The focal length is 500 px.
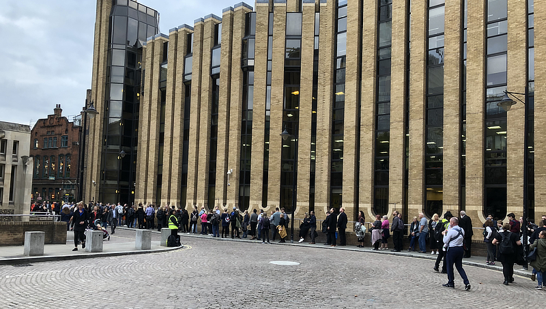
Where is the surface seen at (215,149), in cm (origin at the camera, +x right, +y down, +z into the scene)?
(-421, -40, 3641)

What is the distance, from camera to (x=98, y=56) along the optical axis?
47.1 m

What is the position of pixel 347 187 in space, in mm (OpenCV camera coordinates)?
(4230, 1910, 28484)

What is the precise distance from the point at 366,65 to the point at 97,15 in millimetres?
30276

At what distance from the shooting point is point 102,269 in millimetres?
13648

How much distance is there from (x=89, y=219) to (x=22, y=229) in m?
3.33

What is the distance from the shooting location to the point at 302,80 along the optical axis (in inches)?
1260

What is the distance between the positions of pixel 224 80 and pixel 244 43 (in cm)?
294

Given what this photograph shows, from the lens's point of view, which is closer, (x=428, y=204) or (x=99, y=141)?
(x=428, y=204)

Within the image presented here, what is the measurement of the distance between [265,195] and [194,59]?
41.1 ft

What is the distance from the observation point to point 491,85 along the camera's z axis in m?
24.1

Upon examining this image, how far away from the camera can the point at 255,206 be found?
32406 mm

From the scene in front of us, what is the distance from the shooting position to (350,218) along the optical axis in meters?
27.8

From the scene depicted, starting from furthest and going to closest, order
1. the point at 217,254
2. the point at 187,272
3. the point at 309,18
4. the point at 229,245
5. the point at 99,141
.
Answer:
the point at 99,141
the point at 309,18
the point at 229,245
the point at 217,254
the point at 187,272

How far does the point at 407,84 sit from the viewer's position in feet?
89.6

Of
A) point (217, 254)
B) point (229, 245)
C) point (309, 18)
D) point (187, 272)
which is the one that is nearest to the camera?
point (187, 272)

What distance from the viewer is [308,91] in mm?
31797

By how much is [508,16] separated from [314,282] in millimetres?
18175

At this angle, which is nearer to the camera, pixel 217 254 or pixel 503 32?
pixel 217 254

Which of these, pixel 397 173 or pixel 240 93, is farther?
pixel 240 93

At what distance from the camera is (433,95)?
86.0 ft

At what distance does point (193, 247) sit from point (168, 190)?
17954mm

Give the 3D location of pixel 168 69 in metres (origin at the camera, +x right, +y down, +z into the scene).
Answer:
(-8.42, -6.90, 40.34)
